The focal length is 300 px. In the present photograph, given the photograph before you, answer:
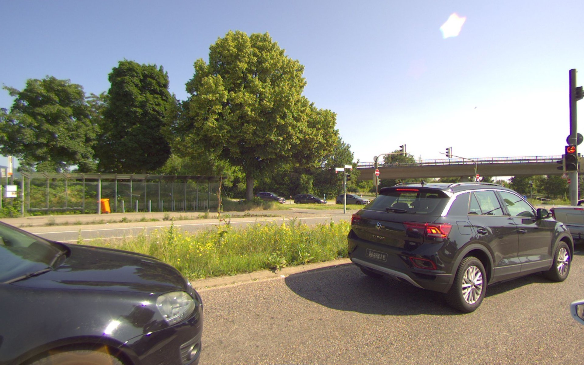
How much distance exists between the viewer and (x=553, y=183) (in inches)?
2846

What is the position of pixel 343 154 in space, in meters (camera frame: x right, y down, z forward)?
(8.77, -5.20, 53.28)

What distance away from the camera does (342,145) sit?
187 ft

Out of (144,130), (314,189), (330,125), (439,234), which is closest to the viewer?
(439,234)

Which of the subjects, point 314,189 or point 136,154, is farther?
point 314,189

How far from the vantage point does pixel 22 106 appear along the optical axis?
2296 cm

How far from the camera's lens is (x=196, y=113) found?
71.3ft

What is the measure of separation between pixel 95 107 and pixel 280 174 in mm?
30429

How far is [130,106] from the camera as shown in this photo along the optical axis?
2565 cm

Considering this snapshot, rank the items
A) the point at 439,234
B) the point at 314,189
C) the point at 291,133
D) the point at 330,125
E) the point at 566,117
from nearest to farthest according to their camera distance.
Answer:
1. the point at 439,234
2. the point at 566,117
3. the point at 291,133
4. the point at 330,125
5. the point at 314,189

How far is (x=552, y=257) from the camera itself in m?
4.86

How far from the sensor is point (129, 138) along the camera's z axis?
26.0 metres

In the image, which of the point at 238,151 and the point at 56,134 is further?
the point at 56,134

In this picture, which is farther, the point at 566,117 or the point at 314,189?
the point at 314,189

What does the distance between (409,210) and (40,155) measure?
93.9 feet

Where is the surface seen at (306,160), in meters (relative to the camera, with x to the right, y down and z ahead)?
(1.18, -2.22, 28.60)

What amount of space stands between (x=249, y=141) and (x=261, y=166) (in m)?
3.93

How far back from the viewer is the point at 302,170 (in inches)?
2181

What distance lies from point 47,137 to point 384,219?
27641 millimetres

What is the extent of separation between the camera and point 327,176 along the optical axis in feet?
179

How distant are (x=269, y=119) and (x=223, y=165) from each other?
1492cm

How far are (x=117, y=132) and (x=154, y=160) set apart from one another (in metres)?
3.79

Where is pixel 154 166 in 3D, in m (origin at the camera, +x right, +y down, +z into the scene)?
(-13.73, -1.69, 29.46)
